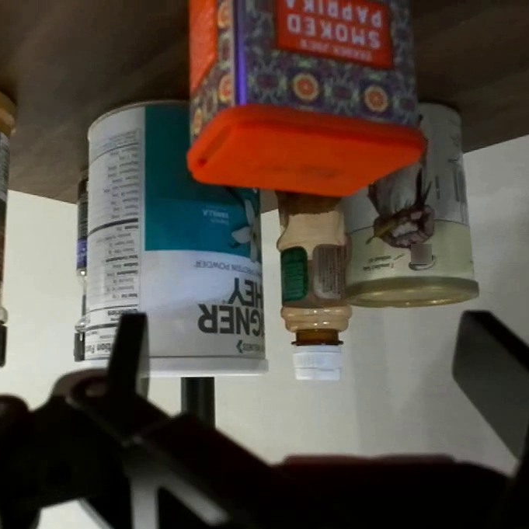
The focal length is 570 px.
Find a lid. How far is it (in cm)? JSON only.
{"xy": [306, 151], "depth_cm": 16.3}
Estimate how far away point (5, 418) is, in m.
0.104
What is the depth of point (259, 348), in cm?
29.9
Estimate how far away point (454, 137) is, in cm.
30.5
